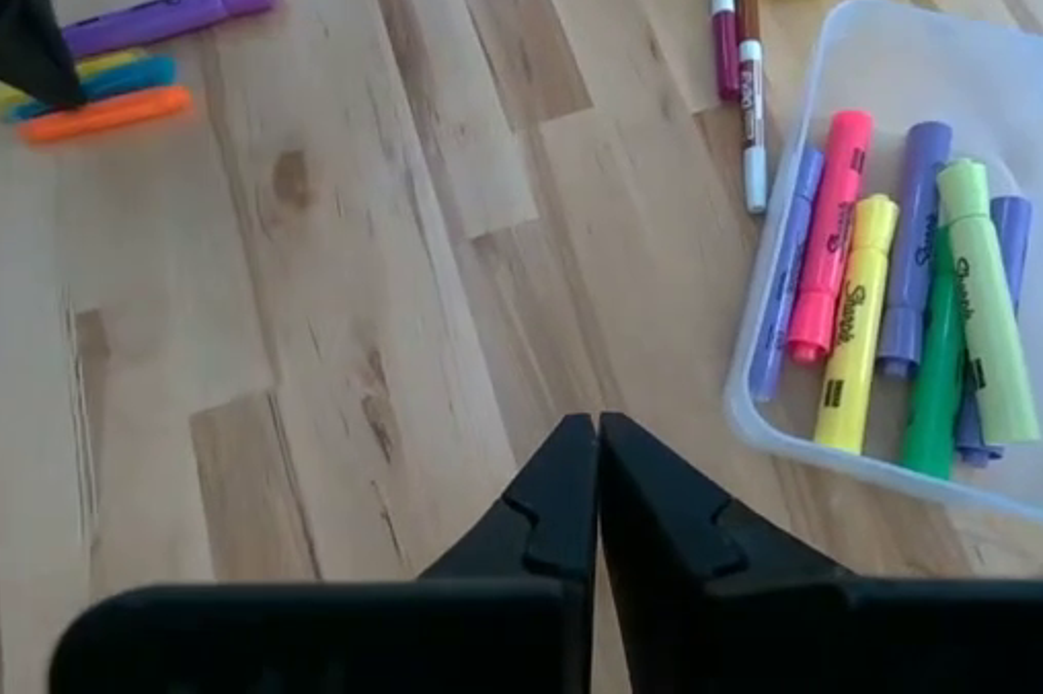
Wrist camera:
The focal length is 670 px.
Question: For a person standing where the camera is and facing the same way, which hand, left or right, is nearer to the orange marker at (159,101)?
Answer: Left

Question: As a shutter curtain closes across the frame starting from the right, which is hidden last, the light green marker at (998,364) or the orange marker at (159,101)?
Answer: The orange marker

